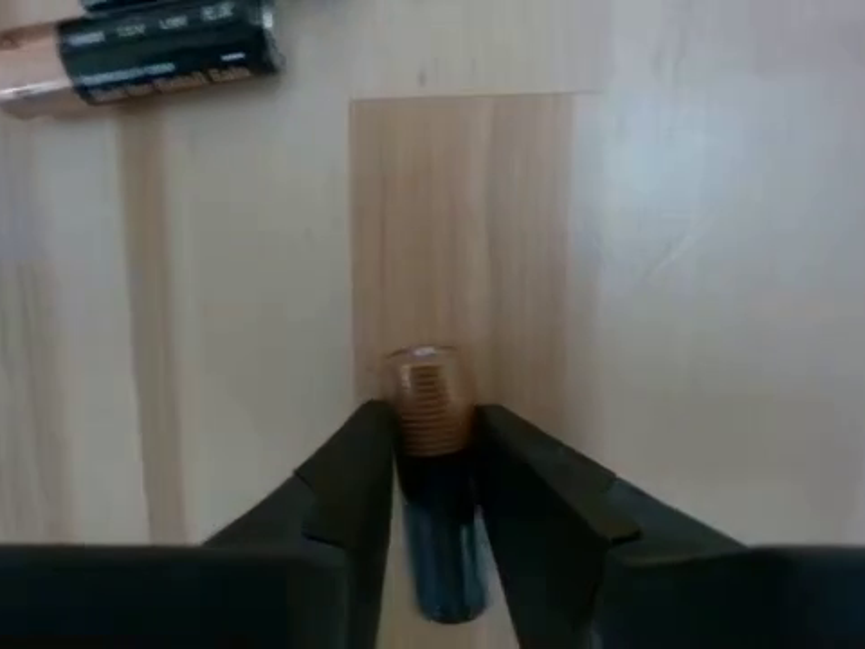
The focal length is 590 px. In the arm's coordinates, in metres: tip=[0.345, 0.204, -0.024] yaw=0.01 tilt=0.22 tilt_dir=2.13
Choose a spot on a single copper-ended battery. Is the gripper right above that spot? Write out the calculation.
Single copper-ended battery: at (429, 466)
Spot straight below the gripper: (437, 427)
Gap right in the image ≈ -0.001 m
Gap up in the image ≈ 0.005 m (measured parallel to the ground, though from here the point appears below the landing spot)
Image right, in the arm's axes = (cos(yaw), sin(yaw)) = (cos(0.01), sin(0.01)) = (1.000, 0.010)
Image up, in the arm's axes = (-sin(yaw), cos(yaw)) = (-0.010, 1.000)
Move = gap right × image right + gap up × image up = -0.001 × (1.000, 0.010) + 0.005 × (-0.010, 1.000) = (-0.001, 0.005) m
Target = tip + move = (0.345, 0.204) + (-0.001, 0.005) = (0.344, 0.209) m
Length of the move = √((-0.001)² + 0.005²) = 0.005 m
Lined up (within 0.02 m)? 0.005 < 0.02, so yes
